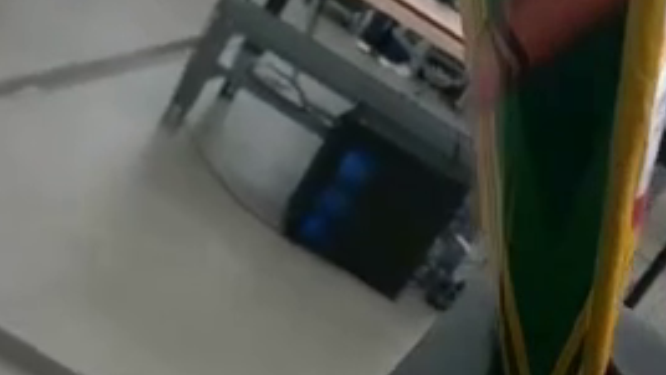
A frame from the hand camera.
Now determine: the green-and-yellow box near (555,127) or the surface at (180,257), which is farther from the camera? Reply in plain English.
Between the surface at (180,257) and the green-and-yellow box near (555,127), the one that lies farther from the camera is the surface at (180,257).
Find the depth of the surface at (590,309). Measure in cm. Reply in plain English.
The surface at (590,309) sits 7.4 centimeters from the camera.
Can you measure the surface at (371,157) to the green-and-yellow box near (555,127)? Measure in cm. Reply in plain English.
The distance from the surface at (371,157) to the green-and-yellow box near (555,127) is 258.9 centimeters.
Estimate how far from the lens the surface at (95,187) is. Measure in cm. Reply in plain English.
The z-distance from the camera to the surface at (95,187) is 247.6 centimeters.
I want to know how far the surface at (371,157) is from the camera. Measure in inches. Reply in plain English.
In this image, the depth of the surface at (371,157) is roughly 104.4 inches.
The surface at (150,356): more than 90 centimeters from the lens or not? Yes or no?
Yes
